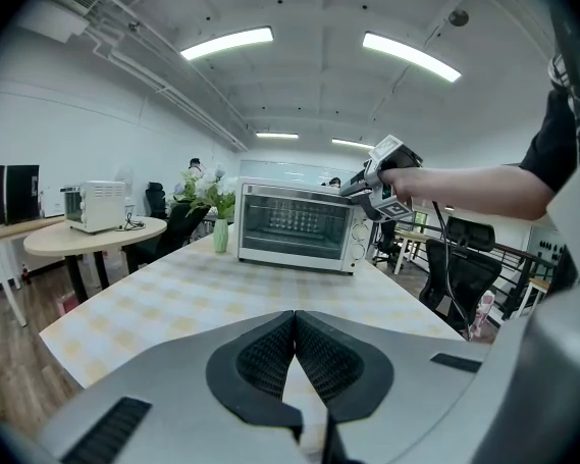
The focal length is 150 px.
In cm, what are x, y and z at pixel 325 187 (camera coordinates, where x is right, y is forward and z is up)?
(10.3, 43.2, 13.1)

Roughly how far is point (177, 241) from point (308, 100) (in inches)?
185.90

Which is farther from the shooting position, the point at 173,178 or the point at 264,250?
the point at 173,178

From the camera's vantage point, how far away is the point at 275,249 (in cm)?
49.2

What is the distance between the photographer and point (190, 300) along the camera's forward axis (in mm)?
295

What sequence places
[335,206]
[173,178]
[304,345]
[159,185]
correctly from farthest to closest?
[173,178], [159,185], [335,206], [304,345]

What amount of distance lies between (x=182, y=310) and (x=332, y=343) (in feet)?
1.076

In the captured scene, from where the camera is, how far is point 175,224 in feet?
3.564

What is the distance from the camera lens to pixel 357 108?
352.8cm

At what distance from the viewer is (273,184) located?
439mm

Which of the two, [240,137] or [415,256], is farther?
[240,137]

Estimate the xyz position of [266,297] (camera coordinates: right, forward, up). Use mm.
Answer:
(-58, 357, -160)

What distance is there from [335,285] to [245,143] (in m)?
6.314

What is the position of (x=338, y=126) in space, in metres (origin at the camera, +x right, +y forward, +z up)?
(1.635, 4.553, 3.577)

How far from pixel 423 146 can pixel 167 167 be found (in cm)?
680.0

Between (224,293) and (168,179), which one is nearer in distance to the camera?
(224,293)

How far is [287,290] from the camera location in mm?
397

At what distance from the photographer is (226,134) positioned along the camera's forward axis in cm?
408.1

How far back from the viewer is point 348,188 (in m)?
0.356

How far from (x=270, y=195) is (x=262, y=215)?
0.069m

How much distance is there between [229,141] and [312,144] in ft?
9.430

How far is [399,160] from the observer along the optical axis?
0.245 metres

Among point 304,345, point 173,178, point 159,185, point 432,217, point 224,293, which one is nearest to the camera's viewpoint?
point 304,345
